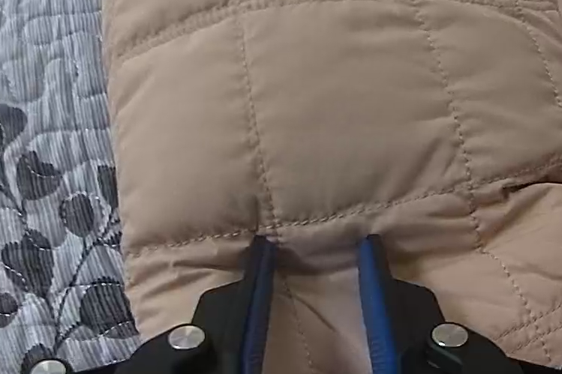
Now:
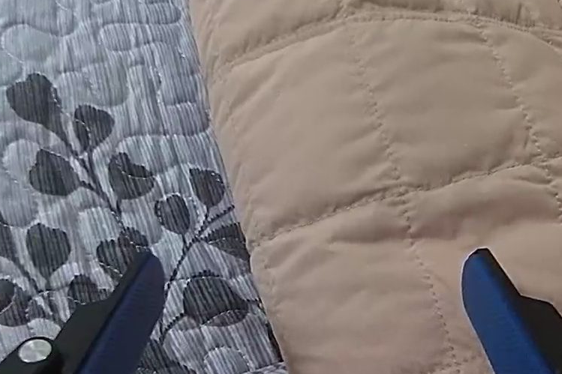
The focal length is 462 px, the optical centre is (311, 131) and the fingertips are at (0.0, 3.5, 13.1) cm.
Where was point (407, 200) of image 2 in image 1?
[280, 234]
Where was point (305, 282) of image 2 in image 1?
[168, 303]
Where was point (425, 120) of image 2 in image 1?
[313, 137]
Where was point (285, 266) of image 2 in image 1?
[149, 286]
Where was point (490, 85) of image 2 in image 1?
[414, 86]
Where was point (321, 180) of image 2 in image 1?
[183, 205]
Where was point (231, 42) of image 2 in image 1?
[122, 35]
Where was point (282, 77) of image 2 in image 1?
[159, 79]
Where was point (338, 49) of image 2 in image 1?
[221, 45]
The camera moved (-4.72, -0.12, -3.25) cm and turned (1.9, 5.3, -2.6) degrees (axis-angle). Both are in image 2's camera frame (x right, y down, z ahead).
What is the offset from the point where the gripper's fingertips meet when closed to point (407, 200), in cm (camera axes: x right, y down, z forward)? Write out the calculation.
Same point in image 1: (280, 234)
Lens distortion: small
With the camera's turn undone = (280, 234) rotated by (-1.9, -5.3, 2.6) degrees = (231, 249)
Disparity in x = 231 - 407 = -176 px
Pixels from centre = 231 - 311 = -80 px
Depth = (focal length * move right - pixels from centre * move ahead) / disparity = (462 * (-4.72) - (-80) * (-3.25)) / (-176) = (-2180.64 - 260) / (-176) = -2440.64 / (-176) = 13.9 cm
Right of the camera = (x - centre x) * depth / focal length = (407 - 311) * 13.9 / 462 = 2.9 cm
Down from the camera = (y - centre y) * depth / focal length = (200 - 131) * 13.9 / 462 = 2.1 cm
Offset = (right, down, depth) - fingertips = (2.9, 2.1, 13.9) - (0.0, 3.5, 13.1) = (2.9, -1.4, 0.8) cm
Is that point where the fingertips would close? maybe
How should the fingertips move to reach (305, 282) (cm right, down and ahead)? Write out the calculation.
Same point in image 1: (168, 303)
Lens distortion: large, but it mostly cancels out here
With the camera's turn undone = (168, 303) rotated by (-1.9, -5.3, 2.6) degrees = (109, 319)
Disparity in x = 109 - 305 = -196 px
Pixels from centre = 109 - 311 = -202 px
Depth = (focal length * move right - pixels from centre * move ahead) / disparity = (462 * (-4.72) - (-202) * (-3.25)) / (-196) = (-2180.64 - 656.5) / (-196) = -2837.14 / (-196) = 14.5 cm
Right of the camera ~ -0.2 cm
Down from the camera ~ 4.9 cm
Offset = (right, down, depth) - fingertips = (-0.2, 4.9, 14.5) - (0.0, 3.5, 13.1) = (-0.2, 1.4, 1.4) cm
Is that point where the fingertips would close? maybe
